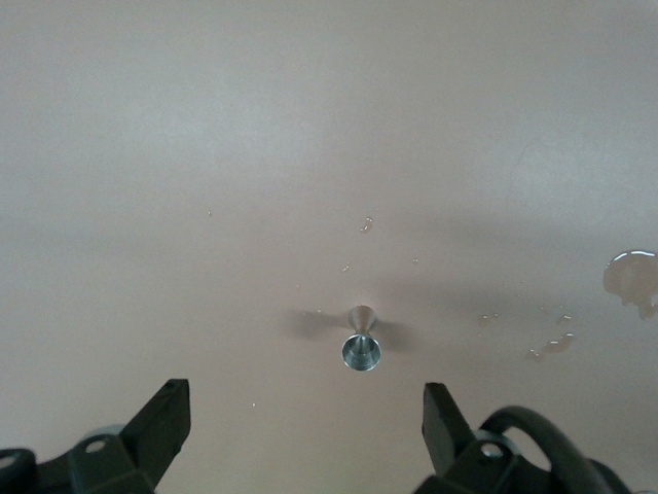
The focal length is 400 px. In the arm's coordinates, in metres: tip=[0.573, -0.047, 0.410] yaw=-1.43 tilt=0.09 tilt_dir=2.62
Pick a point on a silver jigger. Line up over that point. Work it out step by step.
Silver jigger: at (362, 354)
Spot straight below the gripper: (340, 249)
Offset right in the picture: about 0.028 m
Offset up in the picture: about -0.115 m
Picture right, in the arm's axes = (cos(yaw), sin(yaw)) = (cos(-1.43), sin(-1.43)) = (0.140, -0.990)
Picture up, in the arm's axes = (-sin(yaw), cos(yaw)) = (0.990, 0.140)
Move = offset right * picture right + offset up * picture up = 0.028 * (0.140, -0.990) + (-0.115) * (0.990, 0.140) = (-0.110, -0.044) m
New position = tip + move = (0.573, -0.047) + (-0.110, -0.044) = (0.463, -0.091) m
Length of the move = sqrt((-0.110)^2 + (-0.044)^2) = 0.118 m
Lined up to begin with (within 0.02 m)? 0.118 >= 0.02, so no
